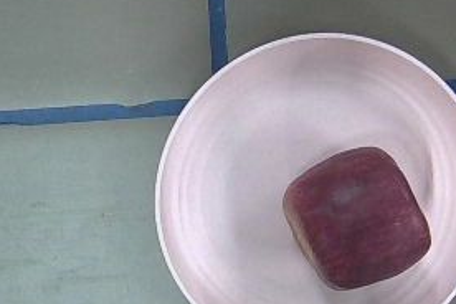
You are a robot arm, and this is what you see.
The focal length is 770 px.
Relative to the camera, the apple sits at a depth of 401 millimeters.
In reality, the apple is 66 millimeters wide.
